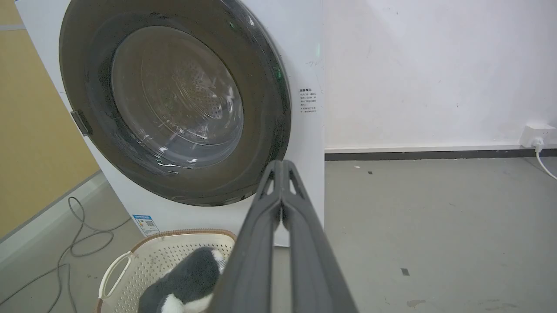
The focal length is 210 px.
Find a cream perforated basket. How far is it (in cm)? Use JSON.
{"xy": [163, 249], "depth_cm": 59.1}
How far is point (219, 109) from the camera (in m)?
0.486
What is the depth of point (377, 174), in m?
0.927
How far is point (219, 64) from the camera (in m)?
0.413
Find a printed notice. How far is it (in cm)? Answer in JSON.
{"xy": [308, 96], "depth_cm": 39.3}
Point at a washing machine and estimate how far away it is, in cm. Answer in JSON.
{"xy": [186, 76], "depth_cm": 45.2}
